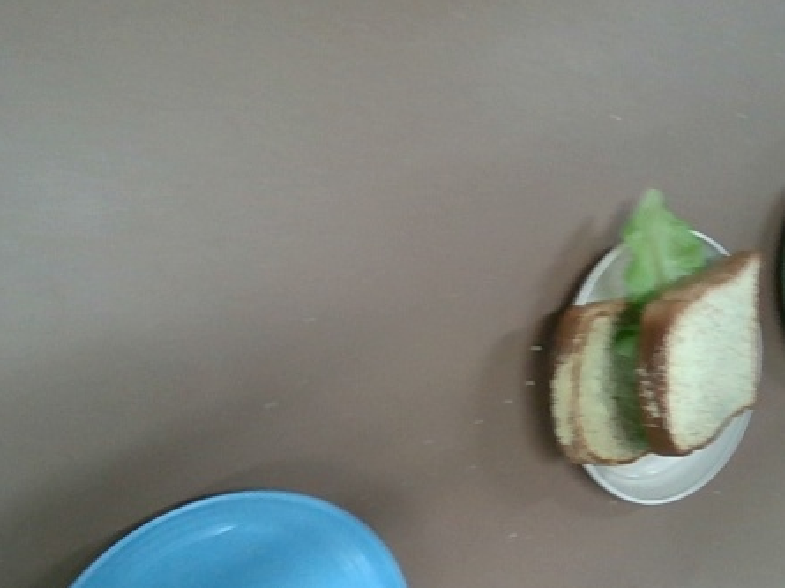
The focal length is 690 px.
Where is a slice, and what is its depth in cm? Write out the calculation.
Pixel: (697, 366)
Edge pixels: (698, 274), (698, 447)
Span in pixels = 447 - 274 = 173 px
Actual span ≈ 11.0 cm
Depth = focal length * actual span / span in pixels = 690 * 11.0 / 173 = 43.9 cm
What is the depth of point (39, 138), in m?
0.307
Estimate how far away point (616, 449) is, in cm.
45.3
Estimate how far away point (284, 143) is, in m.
0.362
